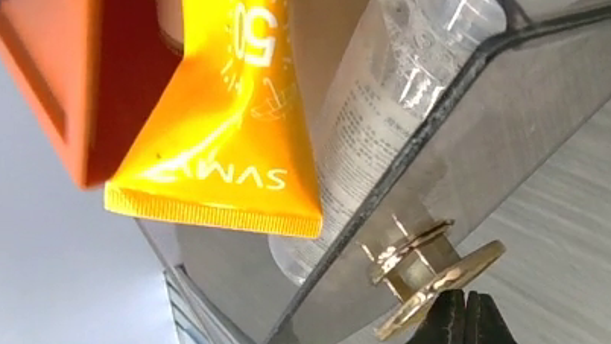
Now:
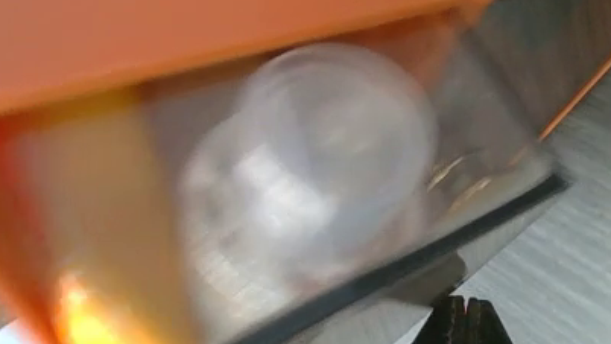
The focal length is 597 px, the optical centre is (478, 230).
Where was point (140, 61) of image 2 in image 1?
out of view
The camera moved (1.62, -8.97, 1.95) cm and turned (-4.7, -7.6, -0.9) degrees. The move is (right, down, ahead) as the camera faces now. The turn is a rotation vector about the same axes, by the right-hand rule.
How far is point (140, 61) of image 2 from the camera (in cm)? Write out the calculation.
In image 1: out of view, so can't triangulate
Depth by eye ≈ 6.4 cm
